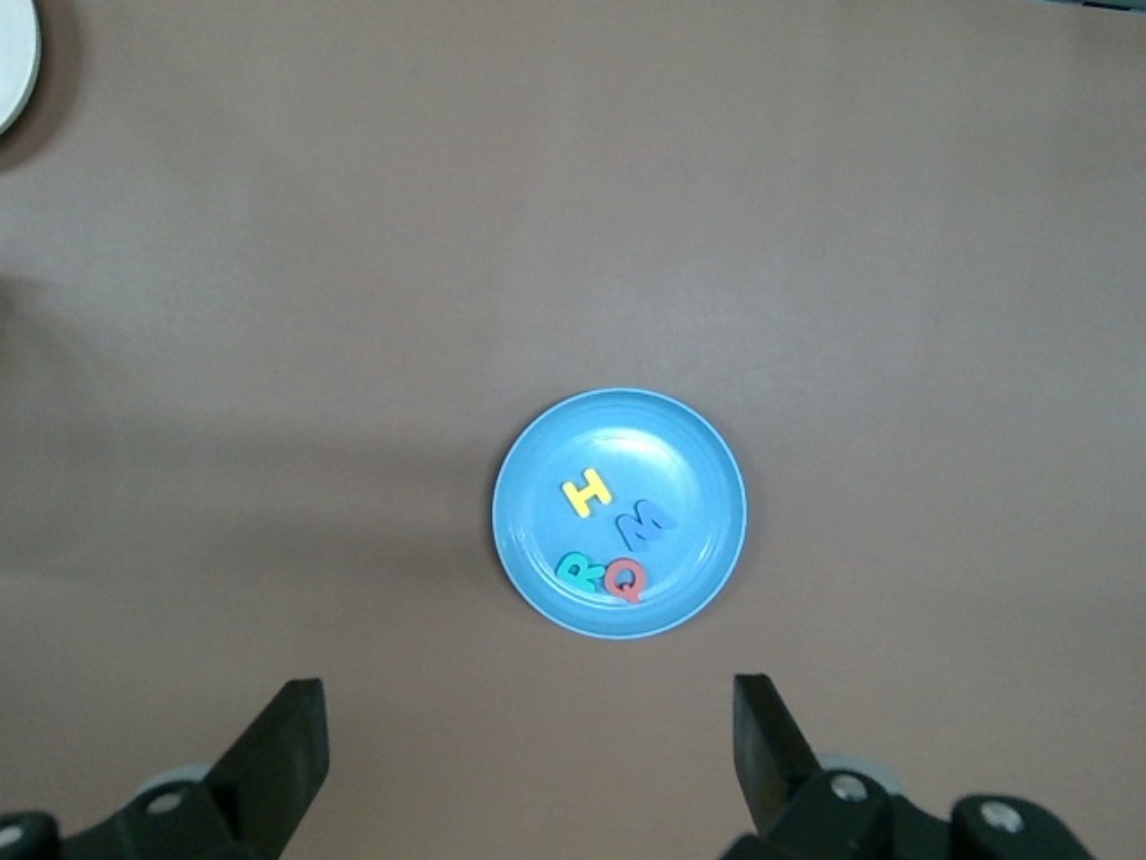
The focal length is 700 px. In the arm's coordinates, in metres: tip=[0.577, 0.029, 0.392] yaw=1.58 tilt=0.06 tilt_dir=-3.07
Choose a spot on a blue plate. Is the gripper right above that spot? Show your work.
Blue plate: pixel (618, 493)
Spot straight below the gripper: (561, 481)
Error right in the picture ≈ 0.045 m
Error up in the picture ≈ -0.010 m
Picture right, in the arm's axes = (cos(yaw), sin(yaw)) = (cos(1.58), sin(1.58)) = (-0.009, 1.000)
Picture up, in the arm's axes = (-sin(yaw), cos(yaw)) = (-1.000, -0.009)
Move = error right * picture right + error up * picture up = 0.045 * (-0.009, 1.000) + (-0.010) * (-1.000, -0.009) = (0.010, 0.045) m
Target = tip + move = (0.577, 0.029) + (0.010, 0.045) = (0.587, 0.074) m
Length of the move = sqrt(0.010^2 + 0.045^2) = 0.046 m
Lined up (within 0.02 m)? 0.046 >= 0.02, so no
